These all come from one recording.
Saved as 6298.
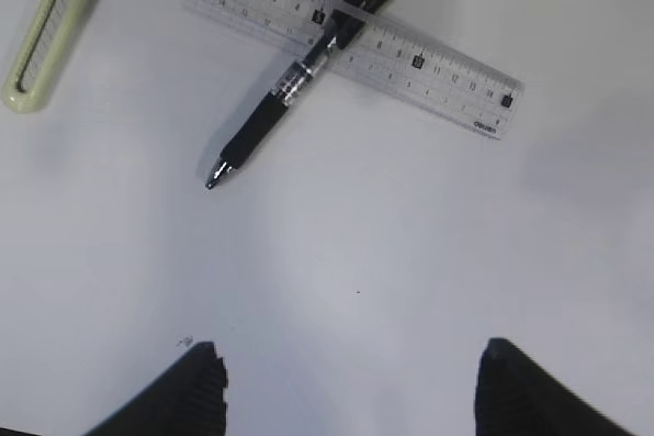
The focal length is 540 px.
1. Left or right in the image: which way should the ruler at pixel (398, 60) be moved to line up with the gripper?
Left.
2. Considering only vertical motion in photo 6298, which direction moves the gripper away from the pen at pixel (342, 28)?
Down.
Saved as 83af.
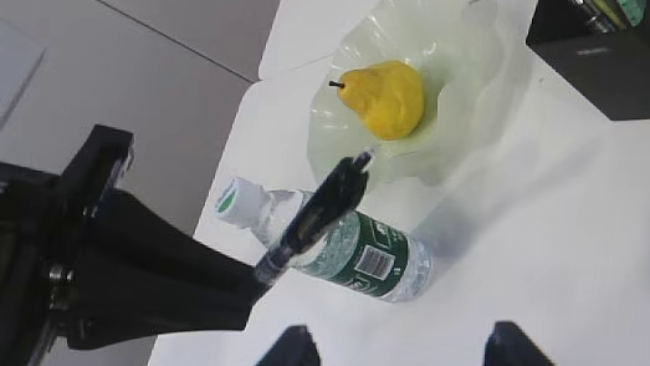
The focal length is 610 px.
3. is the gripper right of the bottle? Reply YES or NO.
YES.
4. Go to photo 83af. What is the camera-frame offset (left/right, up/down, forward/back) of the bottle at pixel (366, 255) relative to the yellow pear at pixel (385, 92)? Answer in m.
0.013 m left, then 0.141 m down, then 0.092 m back.
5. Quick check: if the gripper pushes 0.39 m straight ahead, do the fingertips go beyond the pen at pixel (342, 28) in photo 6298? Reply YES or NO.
YES.
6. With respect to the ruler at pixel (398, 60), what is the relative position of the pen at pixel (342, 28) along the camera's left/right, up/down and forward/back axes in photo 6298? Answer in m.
0.026 m left, then 0.010 m up, then 0.014 m back.
